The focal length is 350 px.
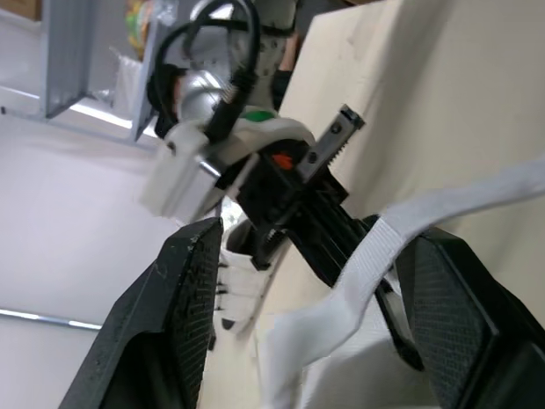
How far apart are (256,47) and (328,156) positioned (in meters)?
0.062

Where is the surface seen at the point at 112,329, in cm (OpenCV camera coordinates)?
(-2.9, 2.2, 6.1)

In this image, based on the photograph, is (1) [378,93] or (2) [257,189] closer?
(2) [257,189]

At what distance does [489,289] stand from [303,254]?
135mm

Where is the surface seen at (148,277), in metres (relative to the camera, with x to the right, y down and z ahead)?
(-0.025, 0.014, 0.068)

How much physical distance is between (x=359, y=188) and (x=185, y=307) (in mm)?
225

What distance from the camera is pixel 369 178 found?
263 millimetres

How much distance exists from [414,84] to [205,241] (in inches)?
8.59

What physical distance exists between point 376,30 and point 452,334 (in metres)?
0.333

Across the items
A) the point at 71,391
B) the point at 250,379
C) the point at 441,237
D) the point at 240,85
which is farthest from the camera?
the point at 250,379

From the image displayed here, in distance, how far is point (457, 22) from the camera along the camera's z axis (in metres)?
0.215

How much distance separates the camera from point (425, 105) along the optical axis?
223mm

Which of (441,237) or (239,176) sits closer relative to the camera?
(441,237)

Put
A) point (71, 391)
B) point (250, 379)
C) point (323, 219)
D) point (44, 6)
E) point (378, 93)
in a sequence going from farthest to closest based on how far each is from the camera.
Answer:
point (44, 6), point (250, 379), point (378, 93), point (323, 219), point (71, 391)

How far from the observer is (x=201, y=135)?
14.4cm

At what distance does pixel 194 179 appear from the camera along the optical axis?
0.474 ft

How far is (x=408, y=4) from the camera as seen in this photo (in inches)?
11.20

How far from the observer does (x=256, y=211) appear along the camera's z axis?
194mm

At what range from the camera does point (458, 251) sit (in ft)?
0.237

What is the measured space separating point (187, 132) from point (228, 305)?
0.321m

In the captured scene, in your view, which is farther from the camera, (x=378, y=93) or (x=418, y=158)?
(x=378, y=93)

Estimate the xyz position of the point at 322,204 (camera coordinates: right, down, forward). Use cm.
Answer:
(2.7, 0.0, 18.9)

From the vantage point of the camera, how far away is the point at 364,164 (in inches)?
10.89
